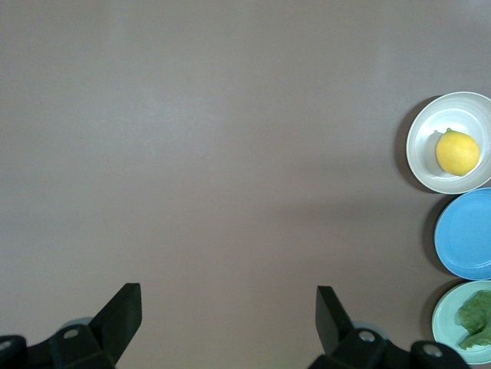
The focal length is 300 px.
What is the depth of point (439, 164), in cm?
57.1
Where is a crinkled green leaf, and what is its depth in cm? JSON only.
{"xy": [474, 313], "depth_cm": 61.3}
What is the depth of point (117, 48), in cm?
57.6
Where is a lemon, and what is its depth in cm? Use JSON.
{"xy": [457, 150], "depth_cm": 54.0}
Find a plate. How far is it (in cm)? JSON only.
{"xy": [462, 231], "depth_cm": 60.4}
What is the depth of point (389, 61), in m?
0.573
